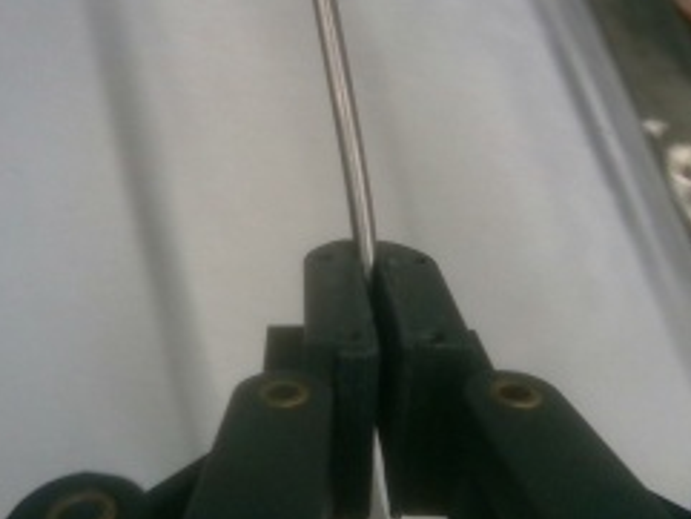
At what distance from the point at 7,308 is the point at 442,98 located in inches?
5.76

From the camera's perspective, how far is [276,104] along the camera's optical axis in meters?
0.189

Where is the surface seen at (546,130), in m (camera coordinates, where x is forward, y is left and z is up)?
(0.220, -0.069, 0.045)

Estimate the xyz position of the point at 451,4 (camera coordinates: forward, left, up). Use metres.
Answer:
(0.222, -0.037, 0.091)

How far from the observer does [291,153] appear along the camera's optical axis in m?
0.186

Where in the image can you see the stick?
(334,64)

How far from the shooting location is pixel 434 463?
0.079 metres

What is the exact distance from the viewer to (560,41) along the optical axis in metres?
0.233

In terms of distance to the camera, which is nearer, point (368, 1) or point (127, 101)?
point (127, 101)

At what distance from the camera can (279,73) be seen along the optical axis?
0.192m

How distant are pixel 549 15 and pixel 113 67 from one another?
158 millimetres

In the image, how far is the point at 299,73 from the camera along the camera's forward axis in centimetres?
19.4

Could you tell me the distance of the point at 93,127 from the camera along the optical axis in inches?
6.65

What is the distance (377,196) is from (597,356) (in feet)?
0.285

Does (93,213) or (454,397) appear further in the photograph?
(93,213)

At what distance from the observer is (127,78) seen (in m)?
0.175

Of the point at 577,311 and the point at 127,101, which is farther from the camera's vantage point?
the point at 577,311

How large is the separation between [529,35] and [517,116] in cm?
3.5
